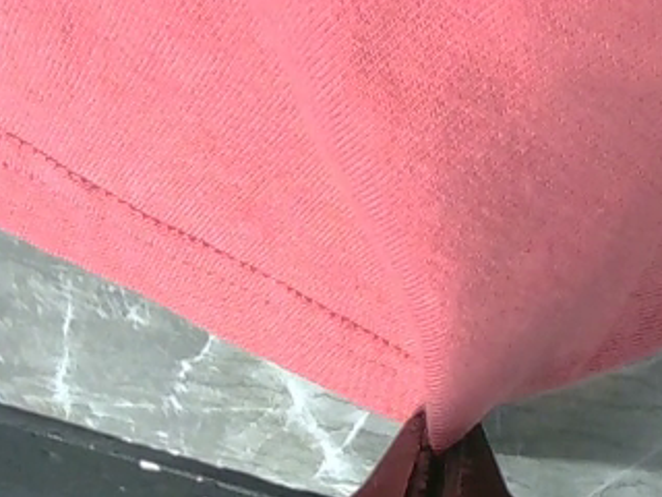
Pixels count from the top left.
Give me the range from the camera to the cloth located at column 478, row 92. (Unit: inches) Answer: Around 3.7 inches
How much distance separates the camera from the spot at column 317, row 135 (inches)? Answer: Around 4.3 inches
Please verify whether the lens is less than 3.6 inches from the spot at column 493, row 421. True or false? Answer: False
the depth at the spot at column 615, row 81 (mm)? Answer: Around 86 millimetres
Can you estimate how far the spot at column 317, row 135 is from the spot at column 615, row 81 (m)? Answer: Around 0.039 metres
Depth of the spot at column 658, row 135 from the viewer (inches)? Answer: Around 3.5 inches
